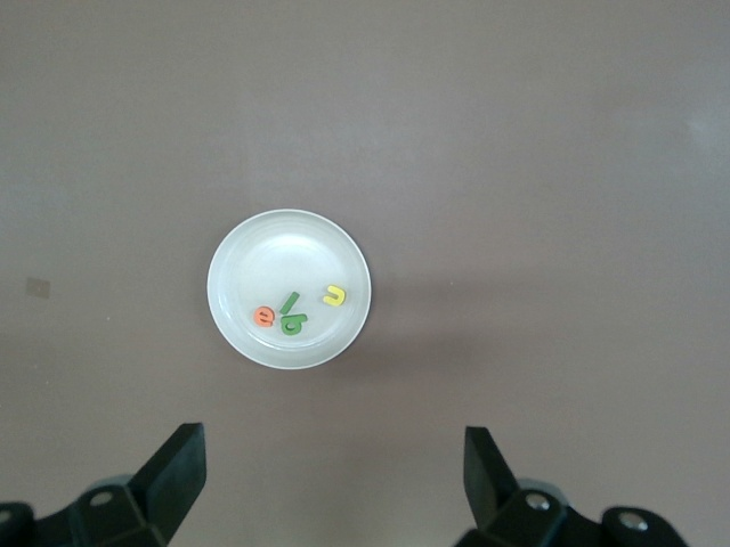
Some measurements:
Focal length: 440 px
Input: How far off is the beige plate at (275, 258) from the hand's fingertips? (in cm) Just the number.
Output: 41.0
